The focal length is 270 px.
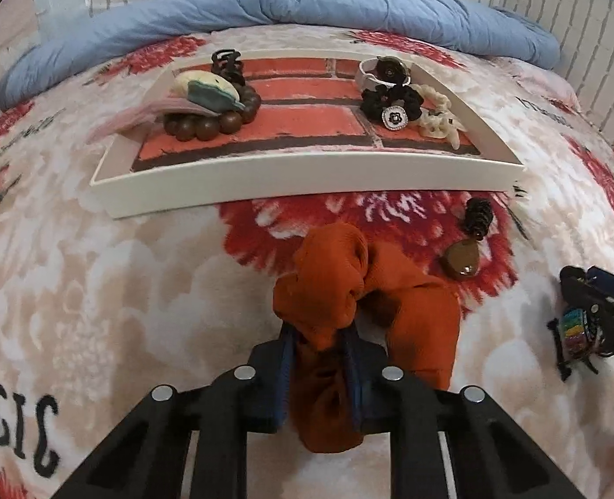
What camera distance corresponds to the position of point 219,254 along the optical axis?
0.146 meters

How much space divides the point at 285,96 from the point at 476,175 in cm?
19.8

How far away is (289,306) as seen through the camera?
0.350 feet

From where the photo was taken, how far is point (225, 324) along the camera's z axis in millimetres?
125

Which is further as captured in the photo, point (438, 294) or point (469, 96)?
point (469, 96)

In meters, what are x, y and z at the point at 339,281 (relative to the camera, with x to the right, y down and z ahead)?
(0.012, 0.012, 0.098)

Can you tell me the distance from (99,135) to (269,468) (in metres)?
0.231

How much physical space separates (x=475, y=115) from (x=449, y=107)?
44 mm

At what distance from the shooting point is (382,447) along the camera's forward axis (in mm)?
95

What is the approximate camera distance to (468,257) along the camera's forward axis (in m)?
0.151

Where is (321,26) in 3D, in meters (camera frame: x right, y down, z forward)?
(0.030, -0.565, 0.515)

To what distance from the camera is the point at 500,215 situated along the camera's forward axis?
7.35 inches

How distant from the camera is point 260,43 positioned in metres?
0.384

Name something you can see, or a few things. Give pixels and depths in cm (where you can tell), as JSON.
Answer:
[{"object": "brown stone pendant", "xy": [459, 262], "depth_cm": 14.8}, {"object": "orange scrunchie", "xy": [422, 319], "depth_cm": 9.8}, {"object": "white tray", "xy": [299, 182], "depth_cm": 15.9}, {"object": "wooden bead bracelet", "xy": [212, 124]}, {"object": "dark coil", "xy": [477, 215], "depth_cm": 16.3}, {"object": "blue quilt", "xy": [273, 10]}]

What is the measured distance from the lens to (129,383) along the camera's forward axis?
0.331ft

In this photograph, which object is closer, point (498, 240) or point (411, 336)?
point (411, 336)

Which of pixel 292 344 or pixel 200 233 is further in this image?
pixel 200 233

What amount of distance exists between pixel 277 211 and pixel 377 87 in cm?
18.5
